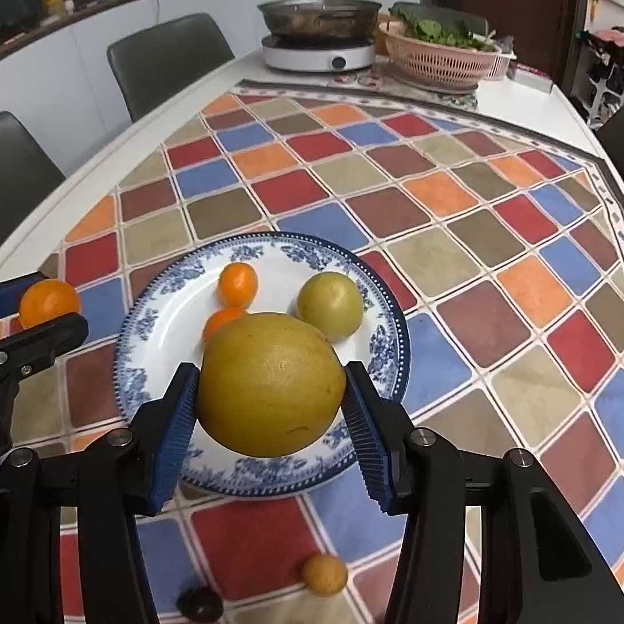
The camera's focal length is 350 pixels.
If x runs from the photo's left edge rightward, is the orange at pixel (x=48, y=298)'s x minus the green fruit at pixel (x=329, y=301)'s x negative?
yes

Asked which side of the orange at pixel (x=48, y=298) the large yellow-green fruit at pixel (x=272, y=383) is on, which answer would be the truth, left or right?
right

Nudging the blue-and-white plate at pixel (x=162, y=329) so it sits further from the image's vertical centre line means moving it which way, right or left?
left

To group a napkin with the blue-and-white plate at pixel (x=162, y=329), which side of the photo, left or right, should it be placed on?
left

